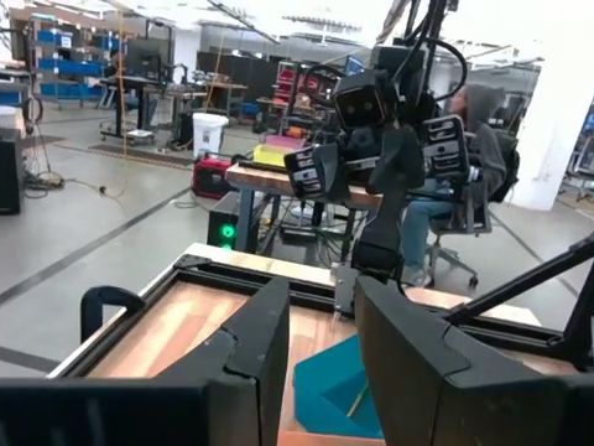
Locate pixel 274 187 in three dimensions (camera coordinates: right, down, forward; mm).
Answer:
(-101, -153, 1746)

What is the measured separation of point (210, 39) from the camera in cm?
511.8

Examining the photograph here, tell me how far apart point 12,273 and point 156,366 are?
7.606ft

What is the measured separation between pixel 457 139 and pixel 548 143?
519.9 centimetres

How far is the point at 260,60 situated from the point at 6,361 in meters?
4.38

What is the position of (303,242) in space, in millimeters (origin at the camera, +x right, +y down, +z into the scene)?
(46, 138, 2874)

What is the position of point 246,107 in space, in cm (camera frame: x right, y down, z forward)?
(-66.4, -152.2, 527.6)

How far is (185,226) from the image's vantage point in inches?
132.68

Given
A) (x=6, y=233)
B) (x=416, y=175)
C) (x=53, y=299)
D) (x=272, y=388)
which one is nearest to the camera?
(x=272, y=388)

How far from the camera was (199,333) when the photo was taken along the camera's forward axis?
0.63 meters

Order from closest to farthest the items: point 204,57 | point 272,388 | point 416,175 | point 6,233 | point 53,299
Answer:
point 272,388 → point 416,175 → point 53,299 → point 6,233 → point 204,57

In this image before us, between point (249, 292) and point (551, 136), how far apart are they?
16.689 ft

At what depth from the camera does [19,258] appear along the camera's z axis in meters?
2.48

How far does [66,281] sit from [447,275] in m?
2.58

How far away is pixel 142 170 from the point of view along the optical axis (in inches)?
186.87

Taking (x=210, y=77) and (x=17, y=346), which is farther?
(x=210, y=77)

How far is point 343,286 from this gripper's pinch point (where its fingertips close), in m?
0.68

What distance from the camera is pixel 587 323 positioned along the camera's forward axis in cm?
67.9

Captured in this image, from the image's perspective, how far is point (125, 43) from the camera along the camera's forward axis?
5.01 metres

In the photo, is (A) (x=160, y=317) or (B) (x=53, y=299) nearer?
(A) (x=160, y=317)

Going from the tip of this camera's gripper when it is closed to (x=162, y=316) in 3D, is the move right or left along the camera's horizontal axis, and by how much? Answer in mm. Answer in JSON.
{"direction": "left", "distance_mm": 229}

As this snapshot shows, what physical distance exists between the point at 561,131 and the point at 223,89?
4119mm

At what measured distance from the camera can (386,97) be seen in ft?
1.33

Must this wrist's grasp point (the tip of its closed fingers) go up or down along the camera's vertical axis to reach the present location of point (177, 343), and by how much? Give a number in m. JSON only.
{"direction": "down", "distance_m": 0.161}

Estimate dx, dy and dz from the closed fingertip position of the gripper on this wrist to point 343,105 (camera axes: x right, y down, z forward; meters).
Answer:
(0.039, -0.139, 0.303)

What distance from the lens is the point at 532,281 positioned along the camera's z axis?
0.67 meters

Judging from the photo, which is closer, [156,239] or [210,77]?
[156,239]
